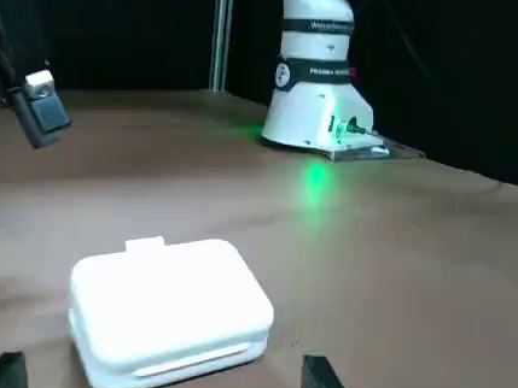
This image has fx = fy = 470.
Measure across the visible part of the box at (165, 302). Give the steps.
True size ≈ 8.9 cm
Edge pixels: (148, 239), (187, 378)
Size in pixels = √((187 − 148)² + (378 − 239)²) = 144 px
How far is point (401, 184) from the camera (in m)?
0.642
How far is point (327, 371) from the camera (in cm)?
12.5
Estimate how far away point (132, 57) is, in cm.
130.0
